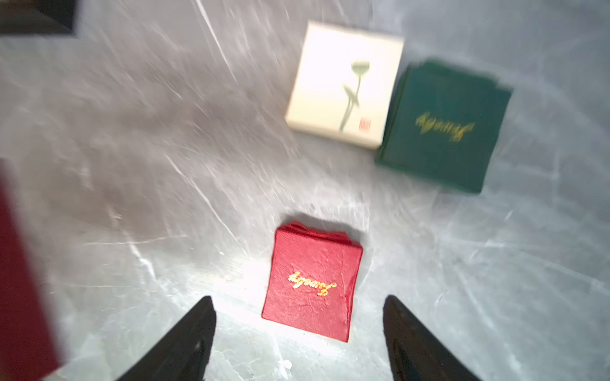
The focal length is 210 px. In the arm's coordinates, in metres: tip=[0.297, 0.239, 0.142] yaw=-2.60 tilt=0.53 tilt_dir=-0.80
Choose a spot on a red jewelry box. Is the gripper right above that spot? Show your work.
Red jewelry box: at (316, 257)
Going straight down, the gripper lands at: (314, 249)
Error right in the image ≈ 0.002 m
Error up in the image ≈ -0.007 m
Image right, in the arm's axes = (cos(yaw), sin(yaw)) = (cos(-2.60), sin(-2.60)) = (-0.857, -0.516)
Image up, in the arm's axes = (-sin(yaw), cos(yaw)) = (0.516, -0.857)
Move = error right * image right + error up * image up = 0.002 * (-0.857, -0.516) + (-0.007) * (0.516, -0.857) = (-0.005, 0.005) m
Target = tip + move = (0.297, 0.239) + (-0.005, 0.005) = (0.292, 0.244) m
Distance to move = sqrt((-0.005)^2 + 0.005^2) = 0.007 m
Lined up (within 0.02 m)? 0.007 < 0.02, so yes
